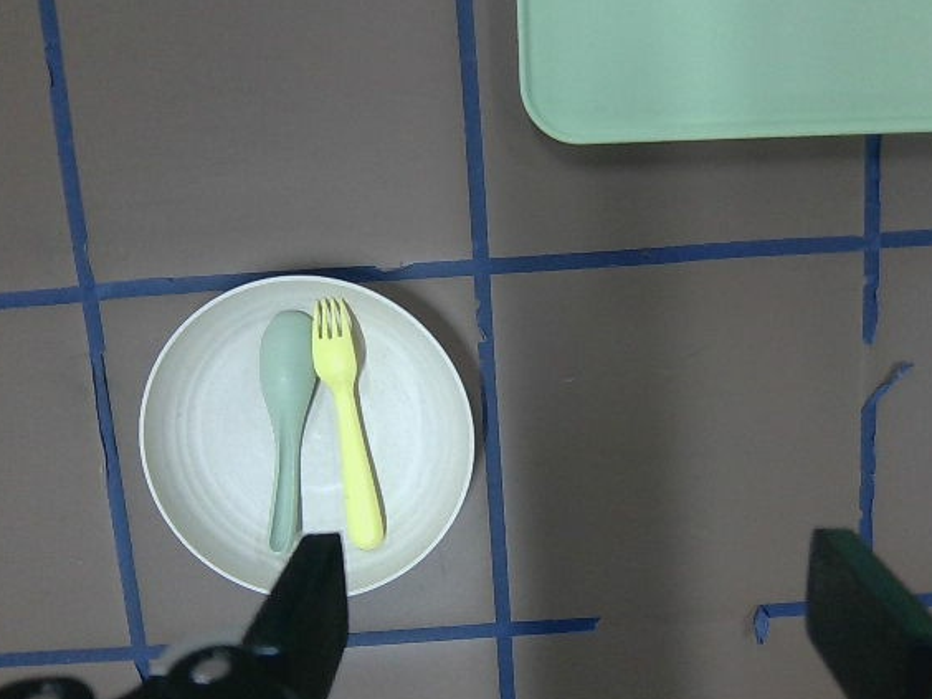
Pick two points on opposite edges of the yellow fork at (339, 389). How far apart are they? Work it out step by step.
Physical span ≈ 15.4 cm
Opposite edges: (325, 299), (366, 548)
Span in the image = √((366 − 325)² + (548 − 299)²) = 252 px
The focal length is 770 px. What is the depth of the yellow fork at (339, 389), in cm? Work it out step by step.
Depth = focal length × physical span ÷ span in the image = 770 × 15.4 ÷ 252 = 47.1 cm
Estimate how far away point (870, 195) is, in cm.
46.1
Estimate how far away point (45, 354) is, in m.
0.47
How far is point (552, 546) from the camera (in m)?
0.49
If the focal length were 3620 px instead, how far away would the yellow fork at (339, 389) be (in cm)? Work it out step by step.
Depth = focal length × physical span ÷ span in the image = 3620 × 15.4 ÷ 252 = 221.2 cm
